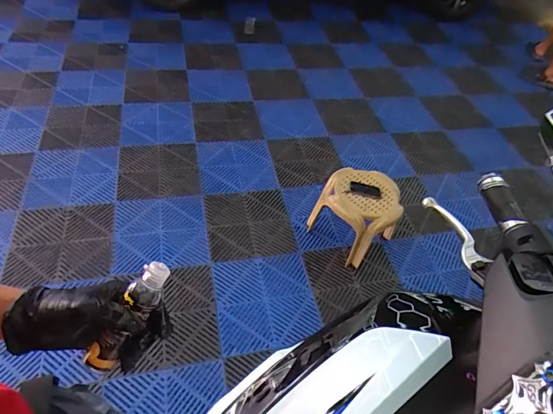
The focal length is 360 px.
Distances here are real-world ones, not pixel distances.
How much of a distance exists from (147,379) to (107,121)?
1.250m

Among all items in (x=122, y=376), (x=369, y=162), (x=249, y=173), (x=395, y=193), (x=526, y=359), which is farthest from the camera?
(x=369, y=162)

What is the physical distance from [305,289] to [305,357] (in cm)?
95.9

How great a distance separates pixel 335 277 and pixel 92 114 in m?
1.416

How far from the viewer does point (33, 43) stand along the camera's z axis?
80.27 inches

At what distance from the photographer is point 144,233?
1519 mm

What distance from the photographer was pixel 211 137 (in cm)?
205.3

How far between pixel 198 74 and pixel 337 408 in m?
1.989

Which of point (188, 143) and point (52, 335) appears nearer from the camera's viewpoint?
point (52, 335)

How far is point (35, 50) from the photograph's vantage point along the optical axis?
2.022 meters

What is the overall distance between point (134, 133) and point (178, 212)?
0.582 m

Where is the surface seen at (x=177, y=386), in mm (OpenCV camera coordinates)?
(-321, 584, 1185)

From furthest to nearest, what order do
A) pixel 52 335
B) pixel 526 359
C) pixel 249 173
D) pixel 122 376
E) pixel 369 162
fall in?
pixel 369 162 → pixel 249 173 → pixel 122 376 → pixel 52 335 → pixel 526 359

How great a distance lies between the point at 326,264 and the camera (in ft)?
5.182

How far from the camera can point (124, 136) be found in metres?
1.860

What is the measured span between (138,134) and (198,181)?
1.385 ft

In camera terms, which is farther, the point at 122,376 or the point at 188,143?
the point at 188,143

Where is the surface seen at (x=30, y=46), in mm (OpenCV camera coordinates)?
(-1374, -897, 2033)

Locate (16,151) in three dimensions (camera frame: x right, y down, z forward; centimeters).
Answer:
(-118.5, -25.5, 165.9)

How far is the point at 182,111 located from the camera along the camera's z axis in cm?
194.2

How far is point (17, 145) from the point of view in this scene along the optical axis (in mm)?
1679

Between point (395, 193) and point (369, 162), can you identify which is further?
point (369, 162)

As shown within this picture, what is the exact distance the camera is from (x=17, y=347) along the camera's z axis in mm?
365
